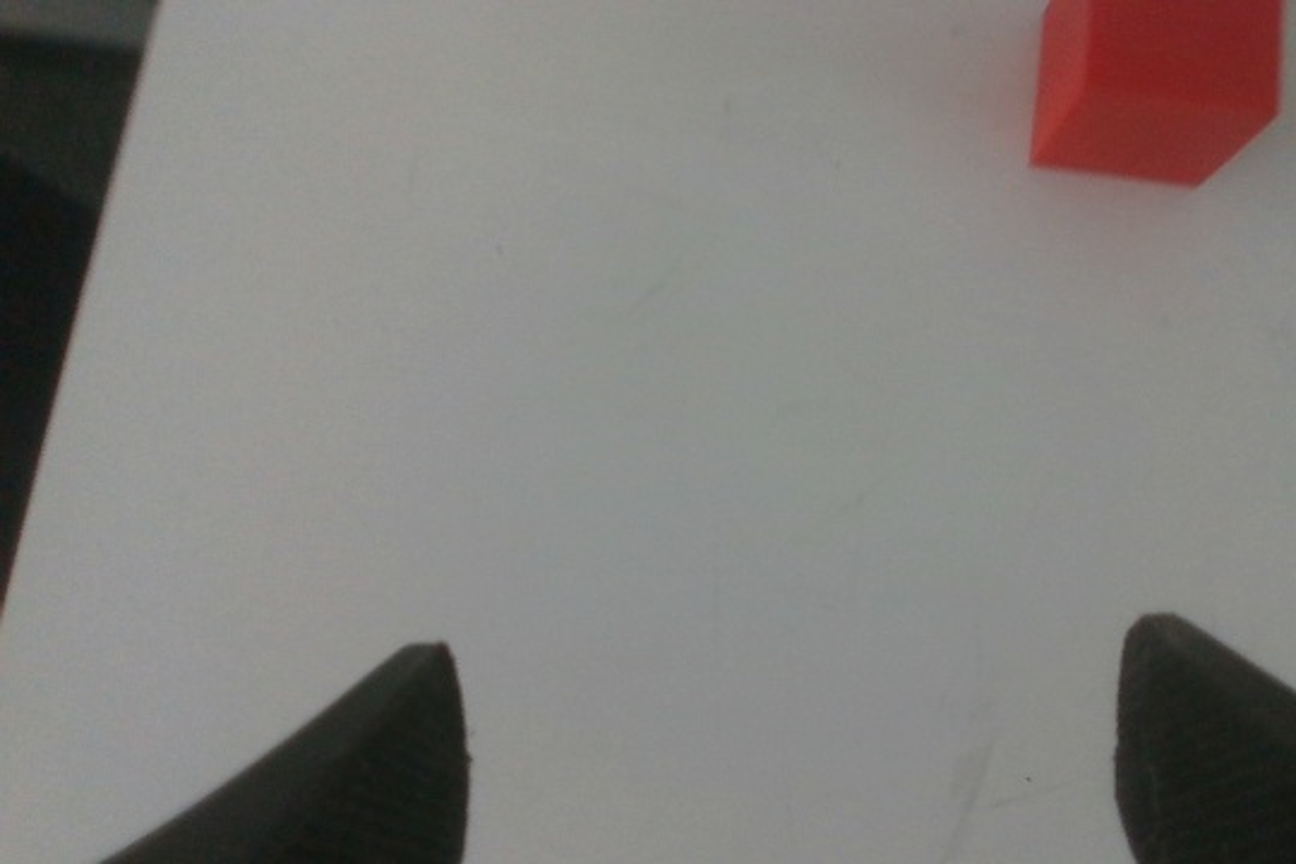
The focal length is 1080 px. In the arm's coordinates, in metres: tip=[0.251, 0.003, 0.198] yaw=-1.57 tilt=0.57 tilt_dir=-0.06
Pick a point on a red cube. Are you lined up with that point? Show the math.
Red cube: at (1160, 87)
Where the gripper would land: (772, 664)
Gap right in the picture ≈ 0.098 m
Gap up in the picture ≈ 0.135 m
Picture right, in the arm's axes = (cos(yaw), sin(yaw)) = (cos(-1.57), sin(-1.57)) = (0.001, -1.000)
Picture up, in the arm's axes = (-sin(yaw), cos(yaw)) = (1.000, 0.001)
Move = gap right * picture right + gap up * picture up = 0.098 * (0.001, -1.000) + 0.135 * (1.000, 0.001) = (0.135, -0.098) m
Goal = tip + move = (0.251, 0.003) + (0.135, -0.098) = (0.386, -0.095) m
Distance to move = sqrt(0.135^2 + (-0.098)^2) = 0.167 m
Lined up (within 0.02 m)? 0.167 >= 0.02, so no
